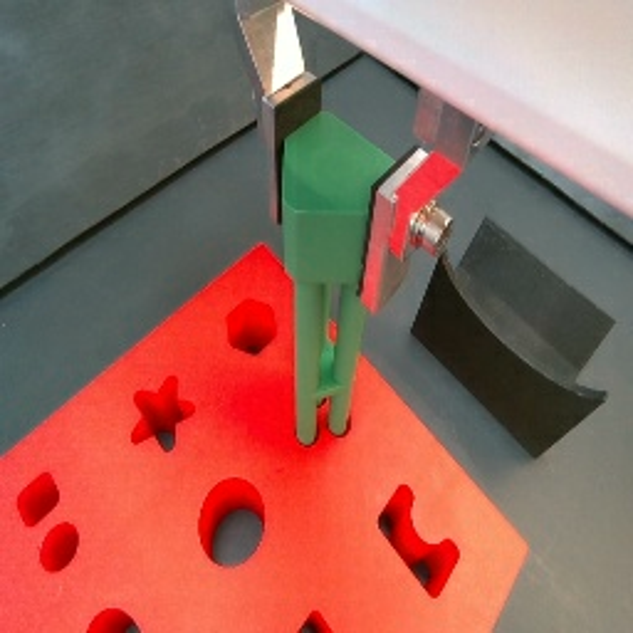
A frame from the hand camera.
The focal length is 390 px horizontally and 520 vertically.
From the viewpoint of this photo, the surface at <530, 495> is 27.5 centimeters away.
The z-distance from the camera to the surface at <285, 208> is 13.0 centimeters.
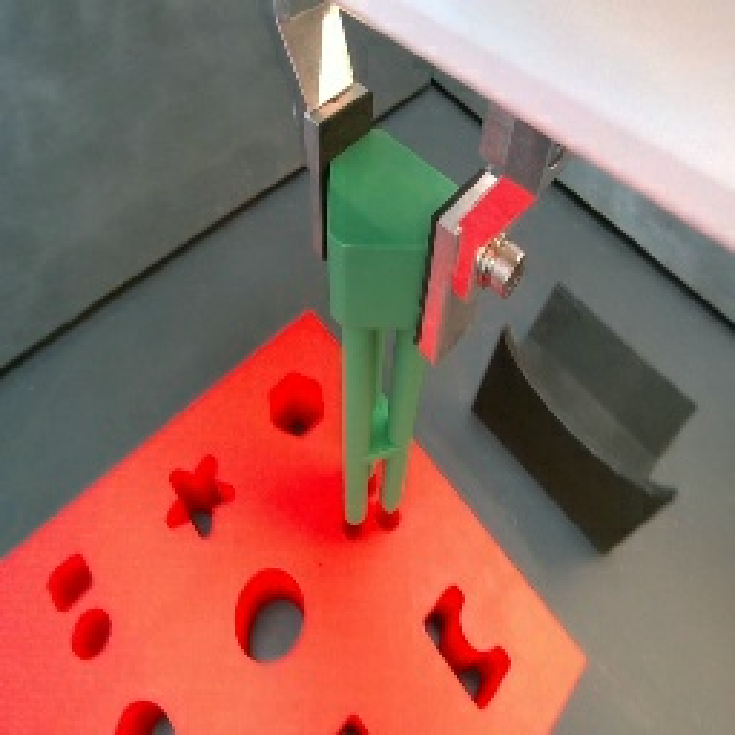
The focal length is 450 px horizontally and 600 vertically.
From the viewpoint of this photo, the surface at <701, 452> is 34.5 centimeters away.
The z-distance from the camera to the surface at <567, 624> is 28.4 centimeters.
